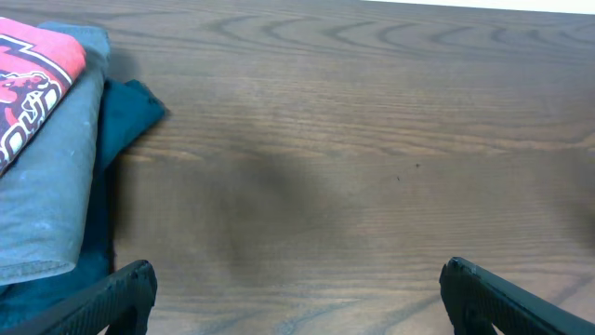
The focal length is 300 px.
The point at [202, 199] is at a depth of 36 cm.
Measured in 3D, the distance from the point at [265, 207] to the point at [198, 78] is 22 cm.
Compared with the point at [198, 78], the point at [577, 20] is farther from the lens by 20 cm.
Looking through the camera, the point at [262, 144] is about 40 cm away.
